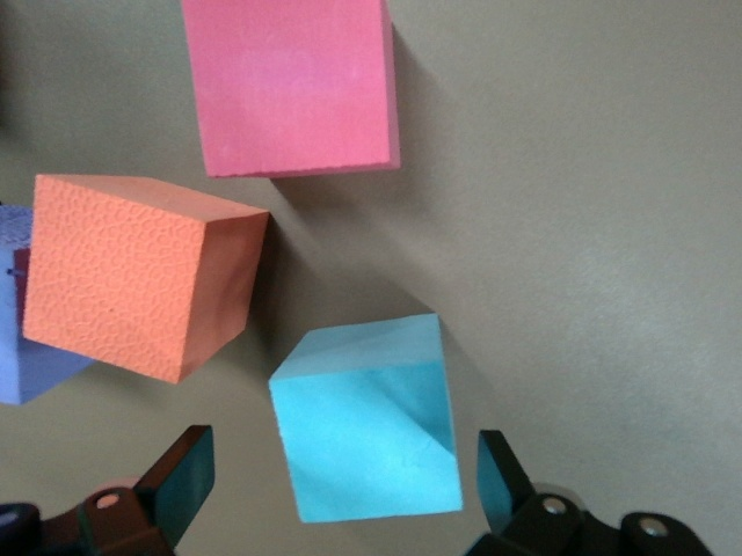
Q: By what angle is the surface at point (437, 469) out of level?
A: About 1 deg
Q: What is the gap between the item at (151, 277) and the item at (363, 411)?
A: About 29 millimetres
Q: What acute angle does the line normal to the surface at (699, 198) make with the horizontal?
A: About 90 deg
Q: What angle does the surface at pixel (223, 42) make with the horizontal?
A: About 3 deg
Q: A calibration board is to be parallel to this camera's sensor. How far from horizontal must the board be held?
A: About 13 deg
